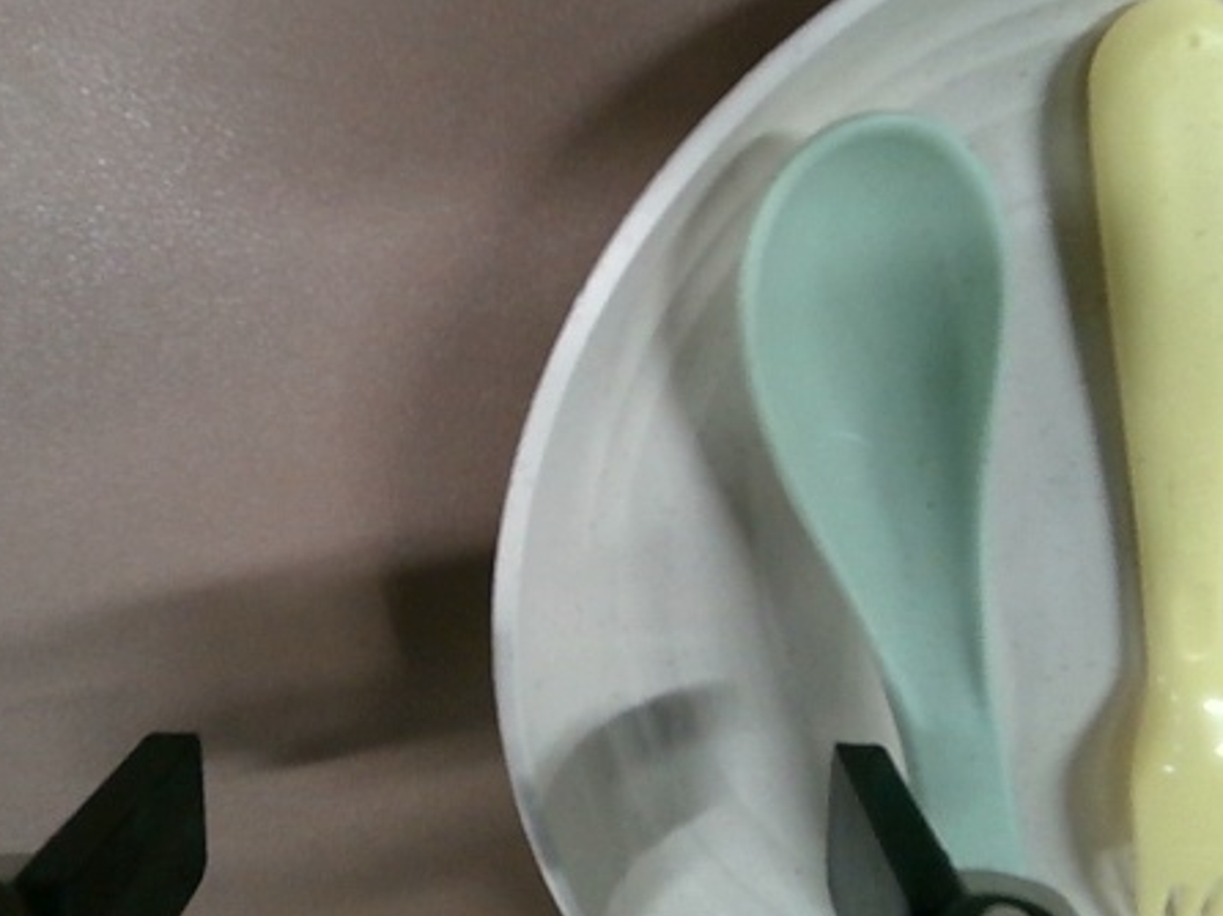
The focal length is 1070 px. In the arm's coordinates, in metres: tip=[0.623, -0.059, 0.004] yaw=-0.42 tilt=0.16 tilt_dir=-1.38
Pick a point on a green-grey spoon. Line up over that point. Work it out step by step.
Green-grey spoon: pixel (870, 272)
Going straight down, the gripper lands at: (517, 803)
Gap right in the image ~ 0.049 m
Gap up in the image ~ 0.081 m
Image right, in the arm's axes = (cos(yaw), sin(yaw)) = (cos(-0.42), sin(-0.42)) = (0.913, -0.408)
Image up, in the arm's axes = (-sin(yaw), cos(yaw)) = (0.408, 0.913)
Move = gap right * image right + gap up * image up = 0.049 * (0.913, -0.408) + 0.081 * (0.408, 0.913) = (0.078, 0.054) m
Goal = tip + move = (0.623, -0.059) + (0.078, 0.054) = (0.701, -0.005) m
Distance to move = sqrt(0.078**2 + 0.054**2) = 0.095 m
Lined up before moving (within 0.02 m)? 0.095 >= 0.02, so no
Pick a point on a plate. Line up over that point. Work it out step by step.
Plate: pixel (681, 656)
Going straight down, the gripper lands at: (517, 803)
Gap right in the image ~ 0.026 m
Gap up in the image ~ 0.020 m
Image right, in the arm's axes = (cos(yaw), sin(yaw)) = (cos(-0.42), sin(-0.42)) = (0.913, -0.408)
Image up, in the arm's axes = (-sin(yaw), cos(yaw)) = (0.408, 0.913)
Move = gap right * image right + gap up * image up = 0.026 * (0.913, -0.408) + 0.020 * (0.408, 0.913) = (0.032, 0.008) m
Goal = tip + move = (0.623, -0.059) + (0.032, 0.008) = (0.655, -0.051) m
Distance to move = sqrt(0.032**2 + 0.008**2) = 0.033 m
Lined up before moving (within 0.02 m)? 0.033 >= 0.02, so no
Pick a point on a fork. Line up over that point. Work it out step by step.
Fork: pixel (1175, 61)
Going straight down, the gripper lands at: (517, 803)
Gap right in the image ~ 0.091 m
Gap up in the image ~ 0.107 m
Image right, in the arm's axes = (cos(yaw), sin(yaw)) = (cos(-0.42), sin(-0.42)) = (0.913, -0.408)
Image up, in the arm's axes = (-sin(yaw), cos(yaw)) = (0.408, 0.913)
Move = gap right * image right + gap up * image up = 0.091 * (0.913, -0.408) + 0.107 * (0.408, 0.913) = (0.127, 0.061) m
Goal = tip + move = (0.623, -0.059) + (0.127, 0.061) = (0.750, 0.002) m
Distance to move = sqrt(0.127**2 + 0.061**2) = 0.141 m
Lined up before moving (within 0.02 m)? 0.141 >= 0.02, so no
